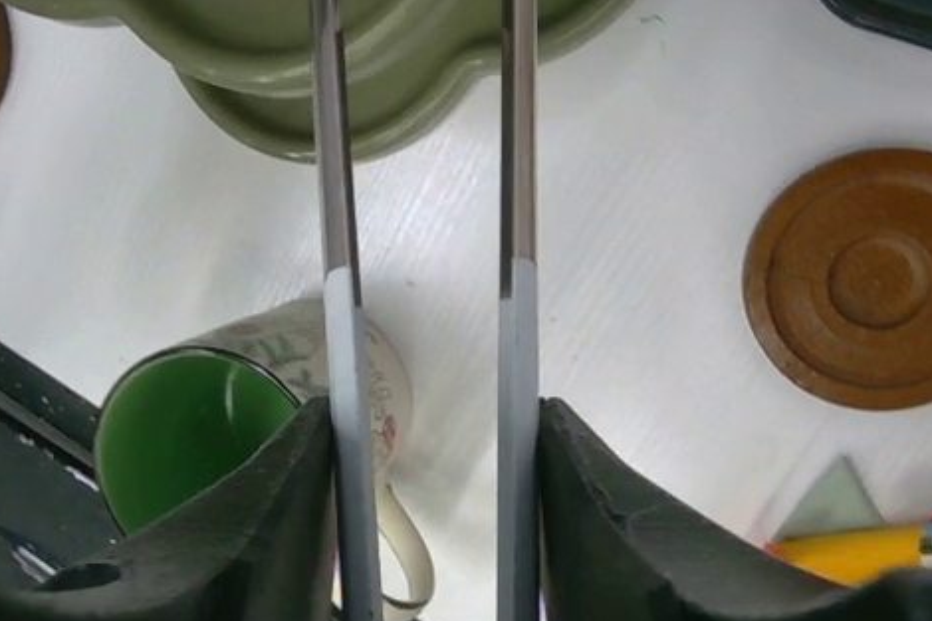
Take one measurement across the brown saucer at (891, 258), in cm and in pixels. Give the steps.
Real size ≈ 10.6 cm
Edge pixels: (888, 149), (888, 407)
Apparent size = 407 − 149 = 258 px
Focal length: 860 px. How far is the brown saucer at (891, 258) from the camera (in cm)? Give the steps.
Distance from the camera = focal length × real size ÷ apparent size = 860 × 10.6 ÷ 258 = 35.3 cm
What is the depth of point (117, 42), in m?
0.429
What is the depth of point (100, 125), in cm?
43.9
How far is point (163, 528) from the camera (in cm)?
9.0
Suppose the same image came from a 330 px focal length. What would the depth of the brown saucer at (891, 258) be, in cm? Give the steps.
Distance from the camera = focal length × real size ÷ apparent size = 330 × 10.6 ÷ 258 = 13.6 cm
